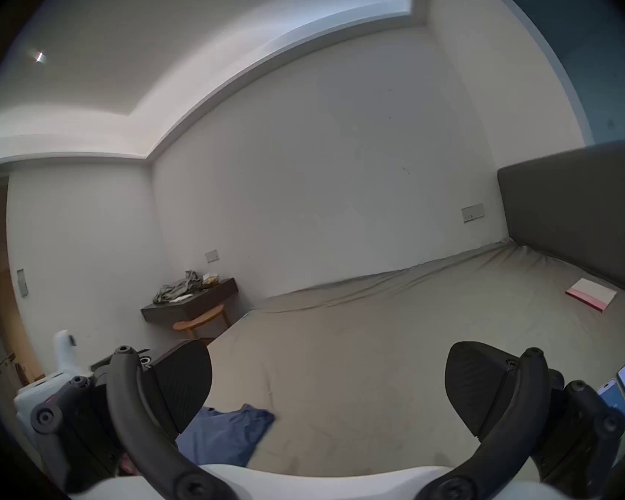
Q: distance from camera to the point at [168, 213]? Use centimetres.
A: 177.3 centimetres
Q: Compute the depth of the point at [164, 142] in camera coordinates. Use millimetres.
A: 1479 millimetres
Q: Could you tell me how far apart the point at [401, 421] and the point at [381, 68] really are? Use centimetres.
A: 176.9 centimetres
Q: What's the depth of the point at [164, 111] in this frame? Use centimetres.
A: 142.0 centimetres
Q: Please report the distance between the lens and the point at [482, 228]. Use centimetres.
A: 109.2 centimetres
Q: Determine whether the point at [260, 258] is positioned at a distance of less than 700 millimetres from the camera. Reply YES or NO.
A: NO
